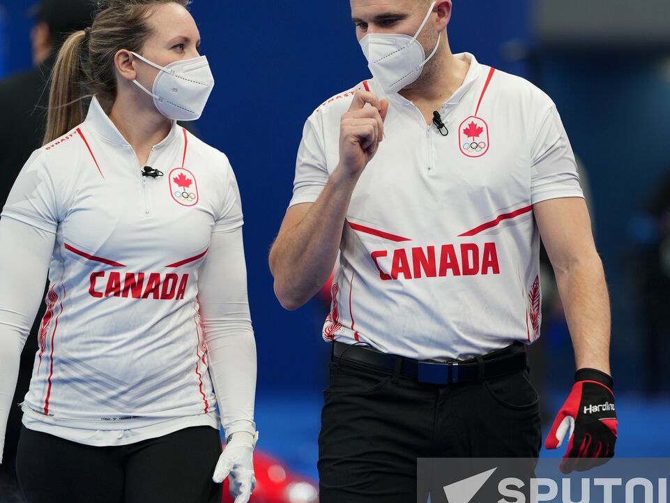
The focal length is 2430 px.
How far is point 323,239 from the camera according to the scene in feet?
17.4

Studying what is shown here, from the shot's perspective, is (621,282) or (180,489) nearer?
(180,489)

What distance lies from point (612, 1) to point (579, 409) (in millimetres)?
20856

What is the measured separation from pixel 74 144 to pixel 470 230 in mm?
902

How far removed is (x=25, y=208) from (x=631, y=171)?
72.1ft

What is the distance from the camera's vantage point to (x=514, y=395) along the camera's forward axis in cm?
546

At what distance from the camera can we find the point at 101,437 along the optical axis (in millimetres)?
5213

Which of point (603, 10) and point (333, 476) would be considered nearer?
point (333, 476)

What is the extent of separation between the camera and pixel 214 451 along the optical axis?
540 cm

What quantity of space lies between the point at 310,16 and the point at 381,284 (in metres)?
7.93

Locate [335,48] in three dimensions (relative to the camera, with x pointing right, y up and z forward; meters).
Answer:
(0.00, 1.10, 13.18)

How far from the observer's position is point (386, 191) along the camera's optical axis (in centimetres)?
545

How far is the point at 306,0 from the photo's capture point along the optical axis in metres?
13.4

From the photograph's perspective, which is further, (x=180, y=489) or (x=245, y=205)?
(x=245, y=205)

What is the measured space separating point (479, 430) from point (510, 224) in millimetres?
475

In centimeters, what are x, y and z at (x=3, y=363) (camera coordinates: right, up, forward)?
(-70, -24, 514)

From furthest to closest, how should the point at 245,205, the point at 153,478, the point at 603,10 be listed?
the point at 603,10 → the point at 245,205 → the point at 153,478

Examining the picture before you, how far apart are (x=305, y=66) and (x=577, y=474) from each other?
298 inches

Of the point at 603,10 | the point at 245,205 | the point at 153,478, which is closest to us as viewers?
the point at 153,478

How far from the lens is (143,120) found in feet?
18.3

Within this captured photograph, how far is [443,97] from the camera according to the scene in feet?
18.7

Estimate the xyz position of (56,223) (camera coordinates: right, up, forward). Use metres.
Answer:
(-0.60, 0.06, 5.26)

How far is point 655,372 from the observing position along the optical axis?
78.2 ft
